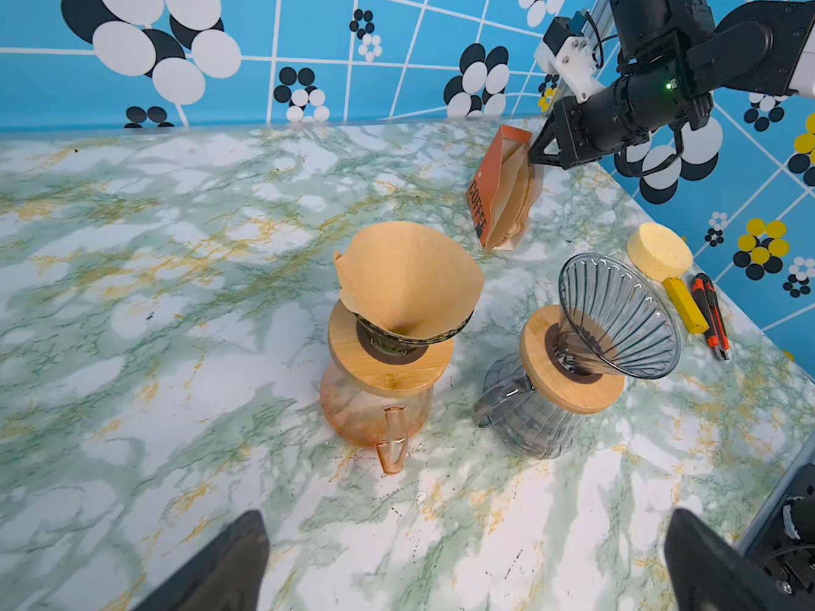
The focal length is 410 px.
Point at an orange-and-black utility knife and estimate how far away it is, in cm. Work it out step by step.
Pixel: (704, 293)
Edges: (697, 274), (725, 360)
Size in pixels = sqrt((725 - 697)^2 + (360 - 274)^2) = 90 px
True size: about 14.3 cm
Depth = focal length * true size / size in pixels = 410 * 14.3 / 90 = 65.1 cm
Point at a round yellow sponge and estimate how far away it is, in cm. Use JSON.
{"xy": [659, 252], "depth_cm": 65.4}
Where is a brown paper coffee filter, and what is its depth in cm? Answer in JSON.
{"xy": [408, 275], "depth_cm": 32.0}
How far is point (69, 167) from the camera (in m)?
0.43
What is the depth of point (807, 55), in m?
0.30
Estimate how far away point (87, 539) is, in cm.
27.4
